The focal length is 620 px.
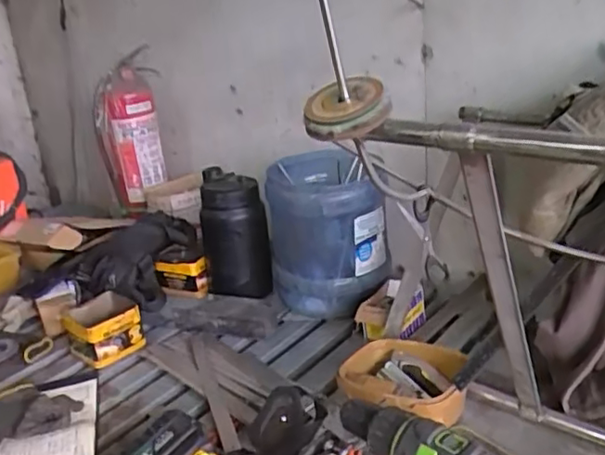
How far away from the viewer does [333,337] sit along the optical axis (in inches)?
46.86

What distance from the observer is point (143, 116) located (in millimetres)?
1544

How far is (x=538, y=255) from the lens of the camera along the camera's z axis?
0.952 m

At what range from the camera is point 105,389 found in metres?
1.132

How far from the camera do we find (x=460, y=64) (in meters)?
1.175

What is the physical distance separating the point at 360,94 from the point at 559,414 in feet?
1.876

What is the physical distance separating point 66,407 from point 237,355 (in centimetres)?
30.5

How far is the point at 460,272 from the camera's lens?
1.316 meters

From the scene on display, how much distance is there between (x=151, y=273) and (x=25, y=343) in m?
0.285

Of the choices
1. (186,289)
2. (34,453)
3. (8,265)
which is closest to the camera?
(34,453)

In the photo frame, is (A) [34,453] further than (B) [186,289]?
No

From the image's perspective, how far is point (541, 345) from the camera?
0.948m

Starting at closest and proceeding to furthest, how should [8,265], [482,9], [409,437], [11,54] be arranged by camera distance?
[409,437] → [482,9] → [8,265] → [11,54]

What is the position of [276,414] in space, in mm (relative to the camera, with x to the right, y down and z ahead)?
(-39, 278, 919)

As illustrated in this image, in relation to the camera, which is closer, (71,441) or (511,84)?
(71,441)

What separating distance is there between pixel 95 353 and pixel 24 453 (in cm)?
25.6

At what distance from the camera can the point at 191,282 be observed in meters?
1.347

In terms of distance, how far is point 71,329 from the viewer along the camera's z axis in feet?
4.071

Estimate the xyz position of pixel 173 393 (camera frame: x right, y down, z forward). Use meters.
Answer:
(-0.223, 0.288, 1.082)

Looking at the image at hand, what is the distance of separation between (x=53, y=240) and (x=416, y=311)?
0.860 metres

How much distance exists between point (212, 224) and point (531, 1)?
0.723 metres

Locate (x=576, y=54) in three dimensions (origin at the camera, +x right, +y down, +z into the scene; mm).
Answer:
(536, -338, 1192)

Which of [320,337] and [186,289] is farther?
[186,289]
